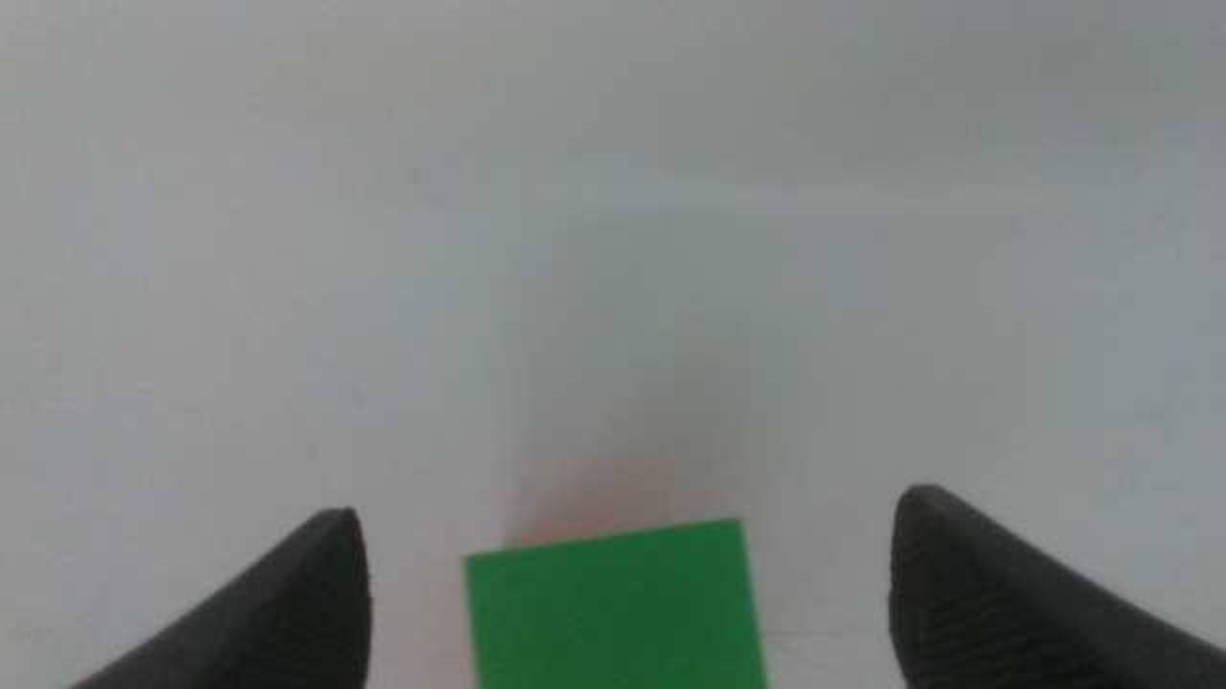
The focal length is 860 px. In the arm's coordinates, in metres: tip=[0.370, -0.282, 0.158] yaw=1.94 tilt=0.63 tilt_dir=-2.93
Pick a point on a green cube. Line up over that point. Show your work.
Green cube: at (610, 611)
Where the gripper would land: (627, 557)
Error right in the picture ≈ -0.004 m
Error up in the picture ≈ -0.009 m
Picture right, in the arm's axes = (cos(yaw), sin(yaw)) = (cos(1.94), sin(1.94)) = (-0.361, 0.933)
Picture up, in the arm's axes = (-sin(yaw), cos(yaw)) = (-0.933, -0.361)
Move = error right × picture right + error up × picture up = -0.004 × (-0.361, 0.933) + (-0.009) × (-0.933, -0.361) = (0.010, 0.000) m
Goal = tip + move = (0.370, -0.282) + (0.010, 0.000) = (0.380, -0.282) m
Distance to move = √(0.010² + 0.000²) = 0.010 m
Lined up already (within 0.02 m)? 0.010 < 0.02, so yes
